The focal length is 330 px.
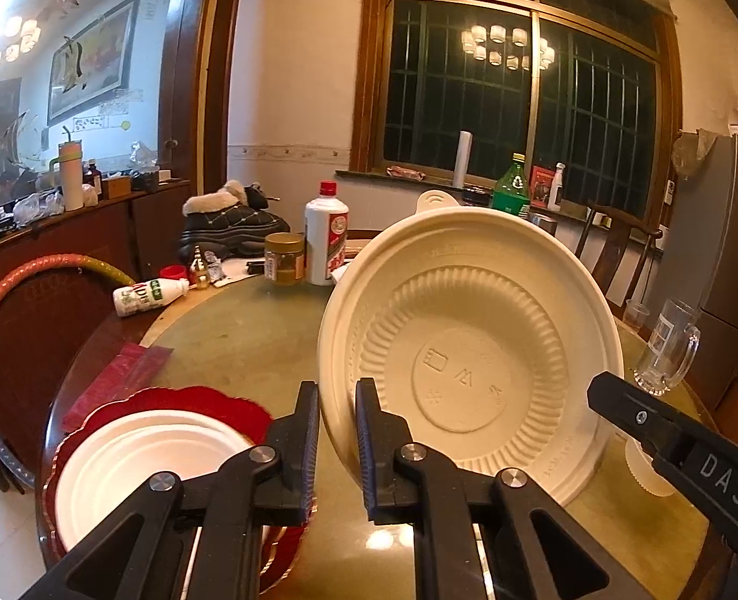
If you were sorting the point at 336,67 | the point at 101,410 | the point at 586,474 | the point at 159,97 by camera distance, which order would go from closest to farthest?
1. the point at 586,474
2. the point at 101,410
3. the point at 159,97
4. the point at 336,67

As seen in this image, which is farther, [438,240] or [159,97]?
[159,97]

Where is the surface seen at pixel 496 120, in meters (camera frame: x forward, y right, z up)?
(1.592, 0.754, 1.021)

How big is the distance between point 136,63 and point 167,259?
46.37 inches

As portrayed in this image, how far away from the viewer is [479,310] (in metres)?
0.17

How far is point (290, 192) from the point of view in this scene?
1.84m

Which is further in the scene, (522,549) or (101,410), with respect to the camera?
(101,410)

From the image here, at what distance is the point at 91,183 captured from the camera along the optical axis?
891 millimetres

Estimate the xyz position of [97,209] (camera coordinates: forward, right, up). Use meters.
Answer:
(0.903, -1.020, 0.354)

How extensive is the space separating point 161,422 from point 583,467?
0.27 metres

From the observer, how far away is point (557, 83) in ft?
4.46

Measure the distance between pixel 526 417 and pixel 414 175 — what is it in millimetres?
1667

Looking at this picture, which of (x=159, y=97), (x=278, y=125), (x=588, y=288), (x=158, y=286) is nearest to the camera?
(x=588, y=288)

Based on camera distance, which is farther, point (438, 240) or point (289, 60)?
point (289, 60)

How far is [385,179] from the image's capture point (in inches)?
67.37

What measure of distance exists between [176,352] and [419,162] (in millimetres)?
1722

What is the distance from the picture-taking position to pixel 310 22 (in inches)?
53.90

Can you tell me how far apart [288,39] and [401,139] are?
36.24 inches

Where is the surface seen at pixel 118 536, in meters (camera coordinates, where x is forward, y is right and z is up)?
(0.039, -0.050, -0.049)

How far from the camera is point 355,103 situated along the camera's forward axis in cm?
155.7

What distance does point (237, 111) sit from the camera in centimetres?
168.4

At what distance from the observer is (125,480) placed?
0.511 feet

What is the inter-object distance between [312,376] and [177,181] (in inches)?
57.03
